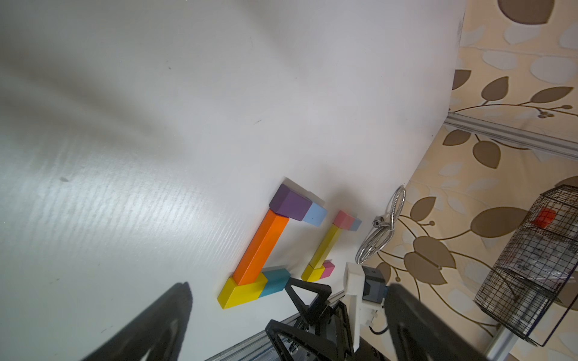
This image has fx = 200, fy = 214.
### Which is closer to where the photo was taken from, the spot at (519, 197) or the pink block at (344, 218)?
the pink block at (344, 218)

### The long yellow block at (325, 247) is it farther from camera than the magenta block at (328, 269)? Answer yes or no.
no

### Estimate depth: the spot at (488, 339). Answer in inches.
23 inches

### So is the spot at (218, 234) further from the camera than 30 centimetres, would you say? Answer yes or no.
no

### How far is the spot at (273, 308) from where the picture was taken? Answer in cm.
37 centimetres

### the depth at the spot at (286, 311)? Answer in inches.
17 inches

